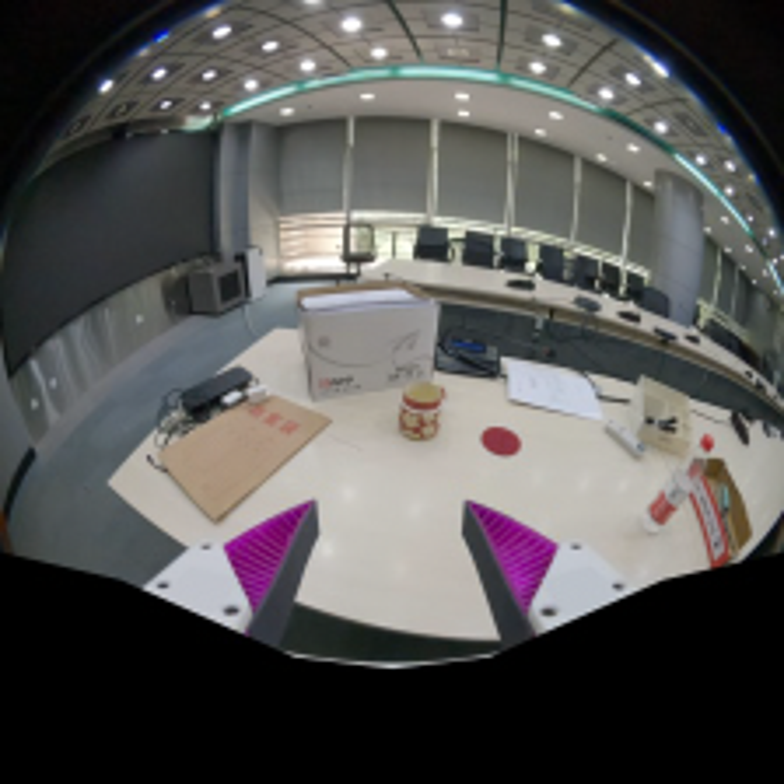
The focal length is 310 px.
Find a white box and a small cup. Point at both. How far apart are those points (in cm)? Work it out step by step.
White box: pixel (365, 341), depth ≈ 67.6 cm
Small cup: pixel (421, 411), depth ≈ 58.2 cm
Gap across the image ≈ 18.9 cm
Depth gap = 67.6 - 58.2 = 9.4 cm
Distance = √(gap across the image² + depth gap²) = √(18.9² + 9.4²) = 21.1 cm
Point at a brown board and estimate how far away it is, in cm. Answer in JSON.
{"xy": [243, 449], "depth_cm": 55.7}
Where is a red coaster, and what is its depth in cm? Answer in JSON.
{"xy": [502, 442], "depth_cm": 62.0}
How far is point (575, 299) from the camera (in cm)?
180.3
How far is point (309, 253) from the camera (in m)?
4.723
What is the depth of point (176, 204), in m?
2.424
